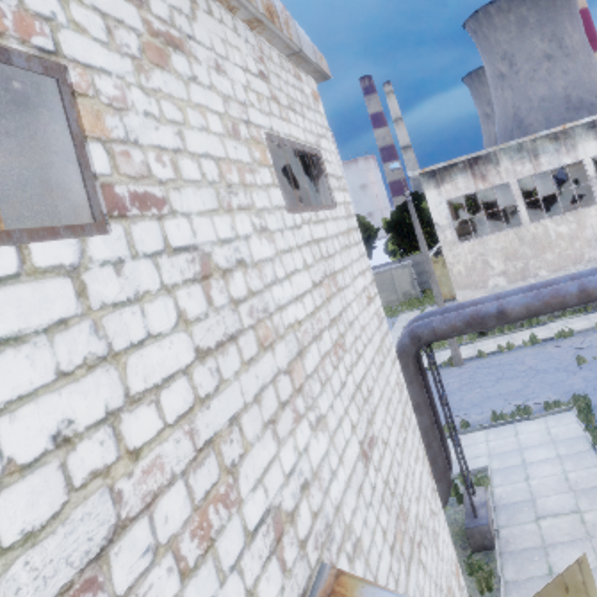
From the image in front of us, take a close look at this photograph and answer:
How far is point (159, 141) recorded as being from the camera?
166 inches

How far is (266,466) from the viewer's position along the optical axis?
4.72 meters

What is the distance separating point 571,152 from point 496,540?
74.4 ft

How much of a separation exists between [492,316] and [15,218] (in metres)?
10.8

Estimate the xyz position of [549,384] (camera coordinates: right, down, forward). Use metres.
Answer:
(9.88, 3.18, 22.52)

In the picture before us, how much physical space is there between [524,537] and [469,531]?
1302mm

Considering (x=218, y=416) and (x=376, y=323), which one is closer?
(x=218, y=416)

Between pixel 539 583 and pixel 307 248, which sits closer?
pixel 307 248

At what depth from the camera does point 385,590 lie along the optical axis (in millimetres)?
5153

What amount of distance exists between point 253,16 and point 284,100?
1.36 m

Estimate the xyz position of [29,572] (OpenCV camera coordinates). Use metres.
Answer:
(-1.02, 1.01, 2.55)

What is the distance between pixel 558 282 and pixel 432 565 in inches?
298

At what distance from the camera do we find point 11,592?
96.7 inches

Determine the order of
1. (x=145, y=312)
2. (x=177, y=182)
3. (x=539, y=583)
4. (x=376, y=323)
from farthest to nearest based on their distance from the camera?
(x=539, y=583), (x=376, y=323), (x=177, y=182), (x=145, y=312)

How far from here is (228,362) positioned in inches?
177

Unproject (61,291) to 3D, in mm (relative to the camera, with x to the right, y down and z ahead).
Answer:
(-1158, -67, 2976)

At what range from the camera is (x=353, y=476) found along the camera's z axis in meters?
6.73

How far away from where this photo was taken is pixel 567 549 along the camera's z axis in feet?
43.4

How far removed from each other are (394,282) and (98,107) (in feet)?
164

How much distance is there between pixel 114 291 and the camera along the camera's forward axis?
11.1 ft

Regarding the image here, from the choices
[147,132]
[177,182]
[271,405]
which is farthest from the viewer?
[271,405]

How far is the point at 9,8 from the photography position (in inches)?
117

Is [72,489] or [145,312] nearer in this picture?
[72,489]
